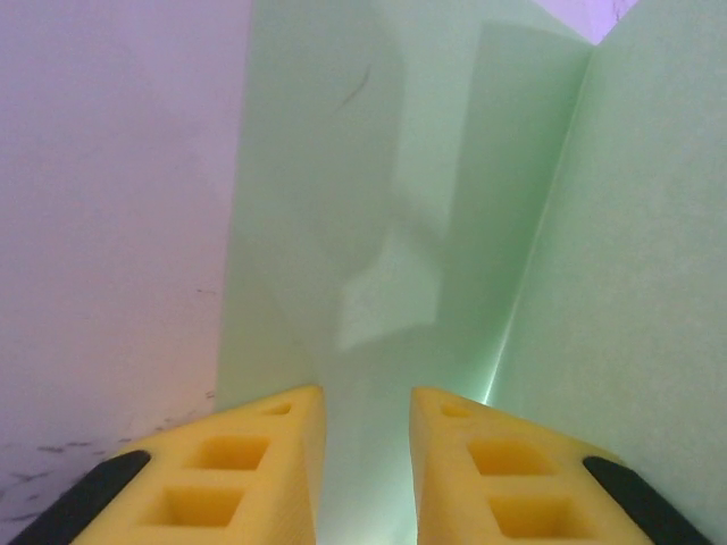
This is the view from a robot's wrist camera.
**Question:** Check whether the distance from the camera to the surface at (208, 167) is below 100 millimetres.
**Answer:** Yes

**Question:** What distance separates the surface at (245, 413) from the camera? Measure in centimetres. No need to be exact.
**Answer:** 8 centimetres

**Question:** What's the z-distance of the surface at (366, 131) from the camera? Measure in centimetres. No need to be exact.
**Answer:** 7 centimetres

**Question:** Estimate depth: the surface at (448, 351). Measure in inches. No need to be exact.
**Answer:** 5 inches

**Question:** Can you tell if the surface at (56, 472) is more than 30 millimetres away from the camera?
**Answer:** Yes

